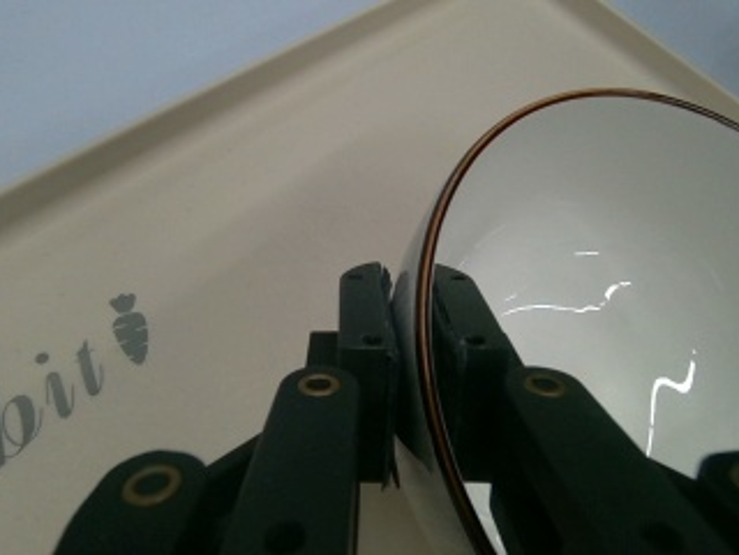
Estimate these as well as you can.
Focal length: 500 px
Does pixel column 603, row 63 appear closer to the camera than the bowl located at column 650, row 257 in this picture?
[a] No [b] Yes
[a]
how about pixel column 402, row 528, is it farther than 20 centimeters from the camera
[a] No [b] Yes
[a]
